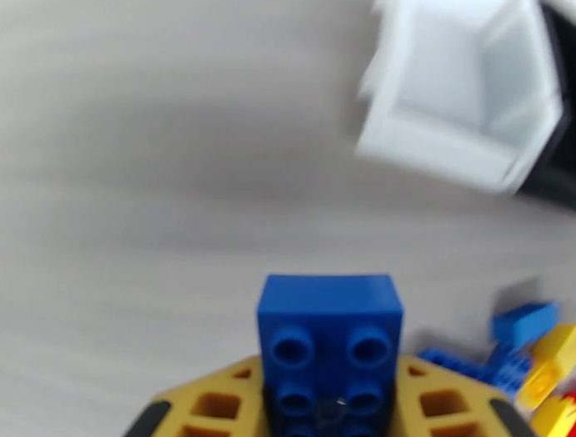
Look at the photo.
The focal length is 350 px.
(1) Estimate the distance that separates point (574, 330) and the blue brick at pixel (332, 336). [millimetres]
Solution: About 261 mm
(2) distance camera point (90, 151)
[millimetres]
Solution: About 208 mm
(3) Point (574, 330) is how far from the camera, in millimetres?
Solution: About 191 mm
(4) Point (120, 301) vs the blue brick at pixel (332, 336), which is nearer the lens?
Solution: The blue brick at pixel (332, 336)
